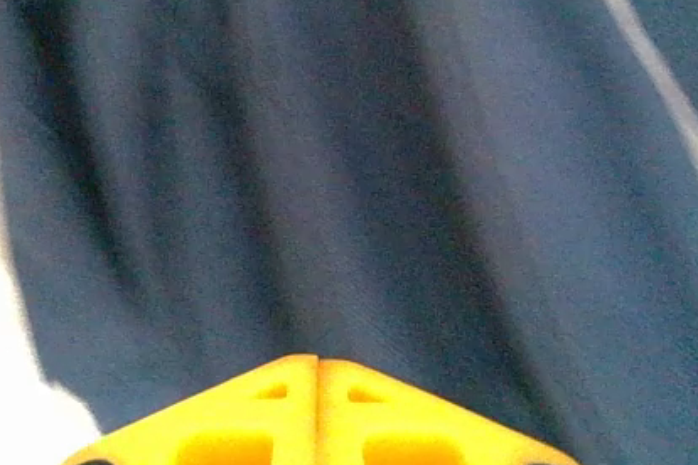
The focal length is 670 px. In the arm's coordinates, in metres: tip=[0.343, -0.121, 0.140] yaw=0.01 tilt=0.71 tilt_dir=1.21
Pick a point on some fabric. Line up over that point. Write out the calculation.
Fabric: pixel (375, 80)
Spot straight below the gripper: (223, 345)
Gap right in the image ≈ 0.037 m
Gap up in the image ≈ 0.070 m
Image right, in the arm's axes = (cos(yaw), sin(yaw)) = (cos(0.01), sin(0.01)) = (1.000, 0.010)
Image up, in the arm's axes = (-sin(yaw), cos(yaw)) = (-0.010, 1.000)
Move = gap right × image right + gap up × image up = 0.037 × (1.000, 0.010) + 0.070 × (-0.010, 1.000) = (0.036, 0.070) m
Target = tip + move = (0.343, -0.121) + (0.036, 0.070) = (0.379, -0.051) m
Length of the move = √(0.036² + 0.070²) = 0.079 m
Lined up before moving (within 0.02 m)? 0.079 ≥ 0.02, so no
